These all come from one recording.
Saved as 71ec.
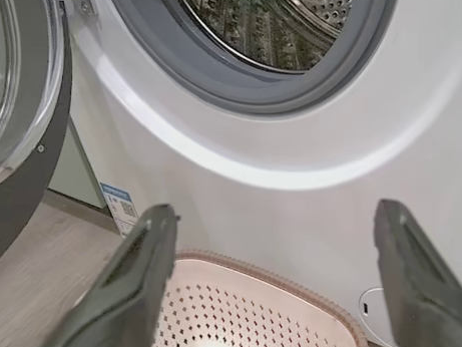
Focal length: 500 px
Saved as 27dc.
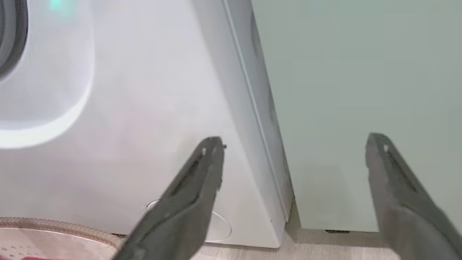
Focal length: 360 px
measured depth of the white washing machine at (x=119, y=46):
11.1 inches.
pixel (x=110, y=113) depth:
13.8 inches.
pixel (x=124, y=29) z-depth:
10.5 inches.
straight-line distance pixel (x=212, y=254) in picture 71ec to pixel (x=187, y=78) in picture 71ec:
8.2 inches.
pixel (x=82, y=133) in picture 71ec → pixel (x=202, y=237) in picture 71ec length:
9.0 inches.
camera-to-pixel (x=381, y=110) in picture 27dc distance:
10.6 inches.
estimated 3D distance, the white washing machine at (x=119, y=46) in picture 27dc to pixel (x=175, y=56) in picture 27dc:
1.8 inches.
